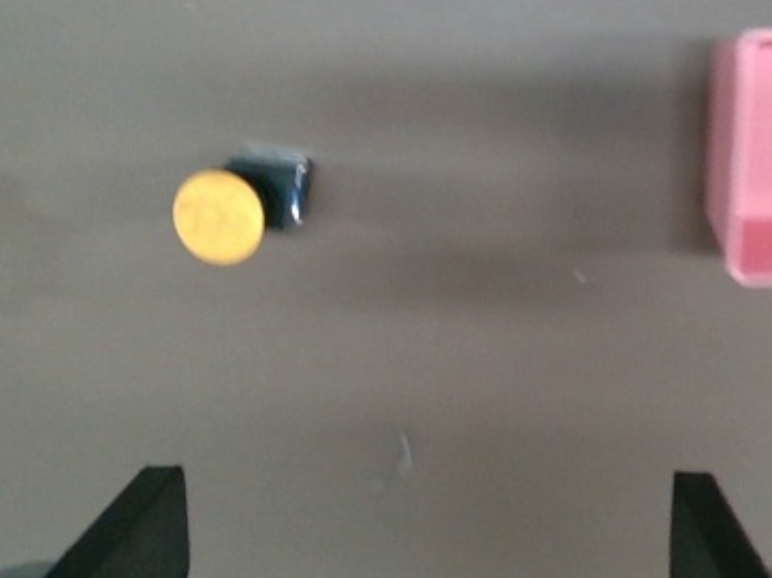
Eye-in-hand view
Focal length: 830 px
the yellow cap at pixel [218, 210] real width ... 3.8 centimetres
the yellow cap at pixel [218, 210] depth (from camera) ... 34.3 centimetres
